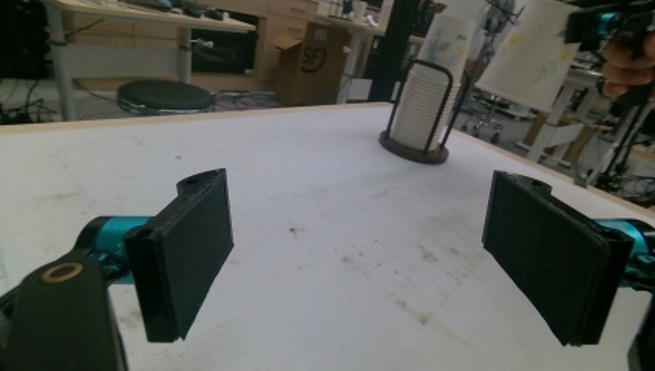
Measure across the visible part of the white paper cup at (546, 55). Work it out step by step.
True size: about 5.8 cm
Endpoints: (506, 38), (569, 66)
Size in the image = sqrt((569 - 506)^2 + (66 - 38)^2) = 69 px
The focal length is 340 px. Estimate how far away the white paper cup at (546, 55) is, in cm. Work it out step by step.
Depth = focal length * true size / size in the image = 340 * 5.8 / 69 = 28.6 cm
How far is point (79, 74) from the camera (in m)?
1.58
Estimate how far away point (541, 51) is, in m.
0.28
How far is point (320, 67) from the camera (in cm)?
279.5
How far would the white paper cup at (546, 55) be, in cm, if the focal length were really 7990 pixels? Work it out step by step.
Depth = focal length * true size / size in the image = 7990 * 5.8 / 69 = 671.6 cm
